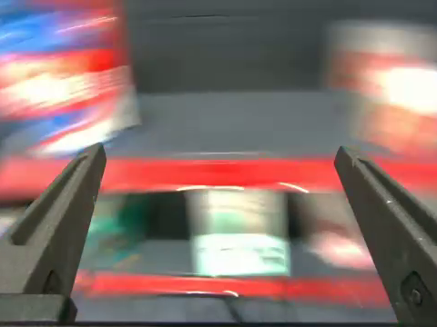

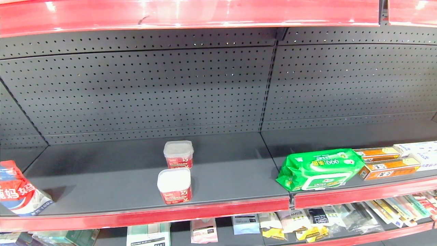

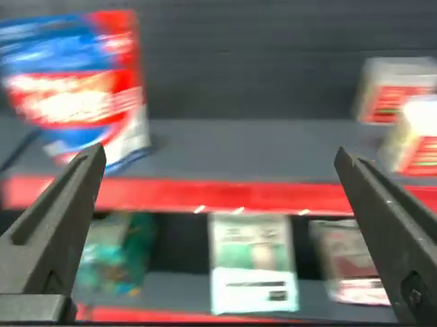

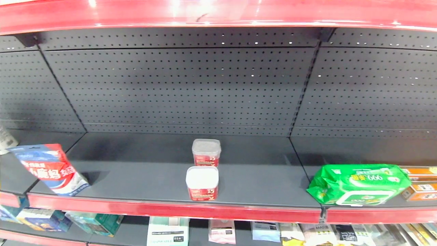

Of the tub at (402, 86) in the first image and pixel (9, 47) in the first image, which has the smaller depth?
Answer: pixel (9, 47) in the first image
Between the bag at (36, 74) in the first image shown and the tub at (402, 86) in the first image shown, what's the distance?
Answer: 402 millimeters
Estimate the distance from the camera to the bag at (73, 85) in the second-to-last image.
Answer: 320 millimeters
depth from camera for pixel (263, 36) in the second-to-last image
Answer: 573 millimeters
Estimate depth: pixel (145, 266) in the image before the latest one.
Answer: 683 millimeters
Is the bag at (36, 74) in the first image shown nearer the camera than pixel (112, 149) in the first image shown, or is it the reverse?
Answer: the bag at (36, 74) in the first image shown
